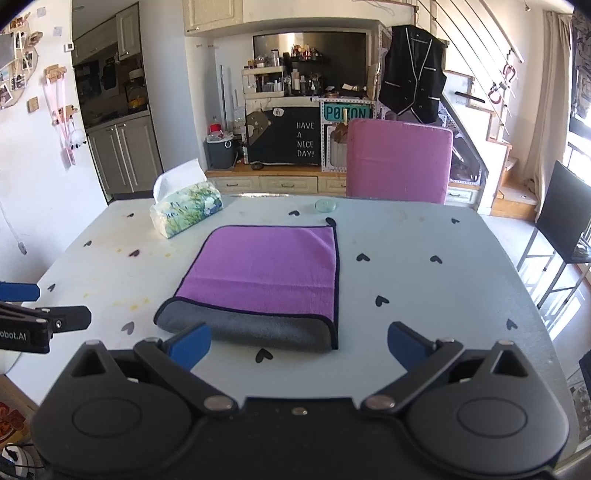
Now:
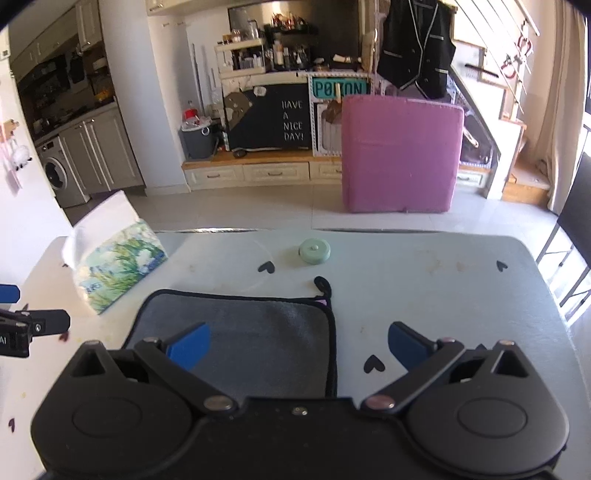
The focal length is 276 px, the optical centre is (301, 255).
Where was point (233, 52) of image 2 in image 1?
[257, 76]
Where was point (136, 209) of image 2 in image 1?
hidden
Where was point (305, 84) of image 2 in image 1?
[317, 108]
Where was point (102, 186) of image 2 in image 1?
[126, 187]
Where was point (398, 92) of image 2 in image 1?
[396, 117]
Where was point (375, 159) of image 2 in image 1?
[374, 174]
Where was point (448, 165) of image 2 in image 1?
[439, 181]
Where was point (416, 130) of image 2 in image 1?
[410, 149]
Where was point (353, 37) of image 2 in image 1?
[360, 69]
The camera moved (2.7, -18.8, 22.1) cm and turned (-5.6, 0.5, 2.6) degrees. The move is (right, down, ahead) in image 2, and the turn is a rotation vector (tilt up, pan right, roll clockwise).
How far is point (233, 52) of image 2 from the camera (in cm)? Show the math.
Match in image 1: (257, 76)
Lens distortion: too large to triangulate
Depth by eye ≈ 141.3 cm
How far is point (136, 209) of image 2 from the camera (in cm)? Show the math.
Match in image 1: hidden, so can't triangulate
Depth by eye ≈ 197.9 cm
